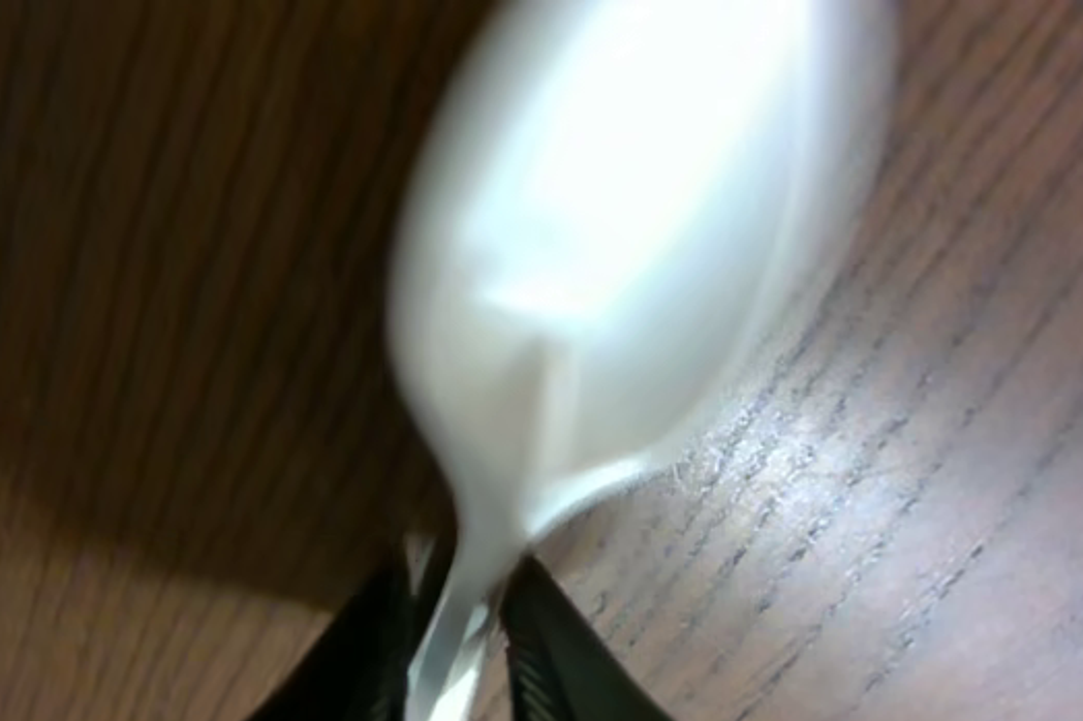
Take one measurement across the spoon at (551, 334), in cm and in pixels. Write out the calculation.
Physical span: about 3.9 cm
Endpoints: (394, 271), (714, 400)
Apparent span = sqrt((714 - 394)^2 + (400 - 271)^2) = 345 px
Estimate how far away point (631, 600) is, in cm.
9.3
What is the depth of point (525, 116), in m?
0.064
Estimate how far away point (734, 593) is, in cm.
9.3
